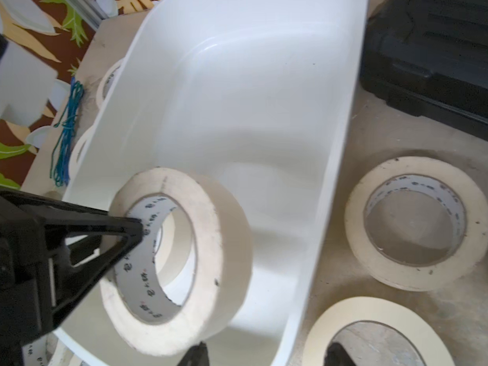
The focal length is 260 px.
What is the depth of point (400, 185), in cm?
26.9
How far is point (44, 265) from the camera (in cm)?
13.0
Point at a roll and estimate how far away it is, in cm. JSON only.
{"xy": [425, 175], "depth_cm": 24.3}
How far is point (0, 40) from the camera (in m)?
0.111
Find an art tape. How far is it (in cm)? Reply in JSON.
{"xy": [161, 327], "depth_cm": 16.8}
